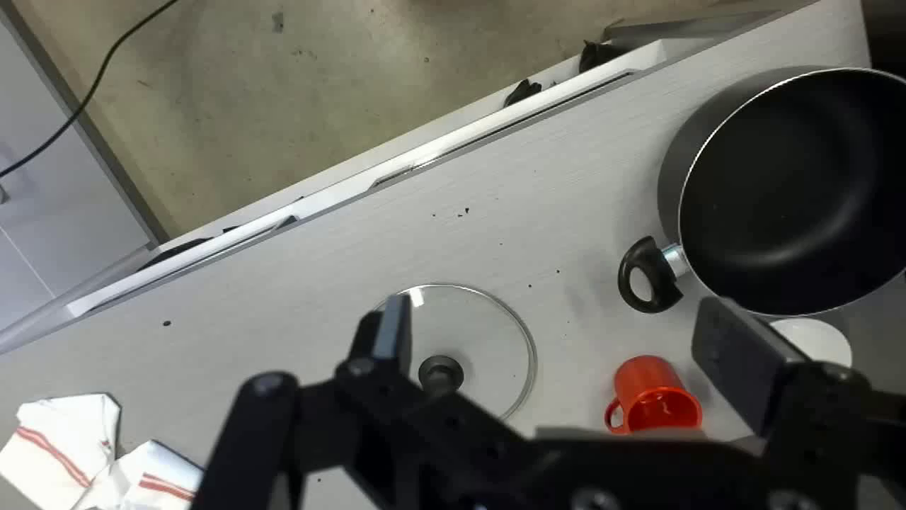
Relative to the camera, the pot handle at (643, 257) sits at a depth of 53 cm.
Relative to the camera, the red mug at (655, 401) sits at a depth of 66 cm.
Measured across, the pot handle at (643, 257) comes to 6 cm.
